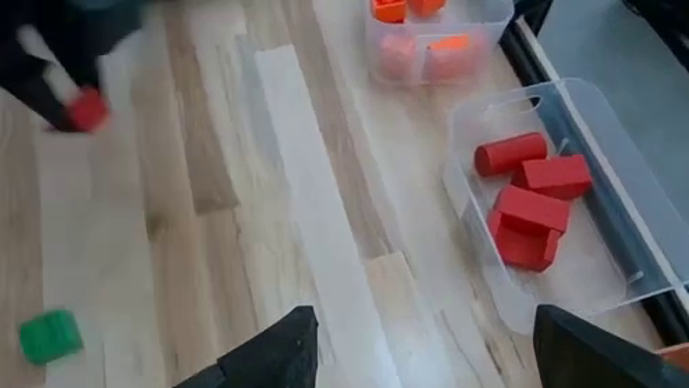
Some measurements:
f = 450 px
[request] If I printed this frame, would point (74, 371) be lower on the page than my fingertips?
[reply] Yes.
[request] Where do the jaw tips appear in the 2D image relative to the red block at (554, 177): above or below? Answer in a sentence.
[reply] The jaw tips appear below the red block at (554, 177) in the 2D image.
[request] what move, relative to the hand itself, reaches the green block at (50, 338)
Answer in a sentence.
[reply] The TCP reaches the green block at (50, 338) after a tool-frame translation of 10.3 inches to the left, 4.8 inches down and 7.6 inches forward.
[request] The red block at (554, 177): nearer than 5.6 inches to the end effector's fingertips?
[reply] No
